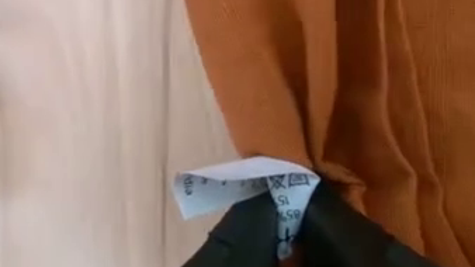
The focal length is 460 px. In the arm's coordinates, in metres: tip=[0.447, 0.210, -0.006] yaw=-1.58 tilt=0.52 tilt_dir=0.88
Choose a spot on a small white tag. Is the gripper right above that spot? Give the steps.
Small white tag: at (246, 190)
Where the gripper would land: (293, 195)
Error right in the image: about -0.004 m
Error up in the image: about 0.004 m
Image right, in the arm's axes = (cos(yaw), sin(yaw)) = (cos(-1.58), sin(-1.58)) = (-0.009, -1.000)
Image up, in the arm's axes = (-sin(yaw), cos(yaw)) = (1.000, -0.009)
Move = error right * image right + error up * image up = -0.004 * (-0.009, -1.000) + 0.004 * (1.000, -0.009) = (0.004, 0.004) m
Target = tip + move = (0.447, 0.210) + (0.004, 0.004) = (0.451, 0.214) m
Length of the move = sqrt(0.004^2 + 0.004^2) = 0.006 m
Lined up (within 0.02 m)? 0.006 < 0.02, so yes
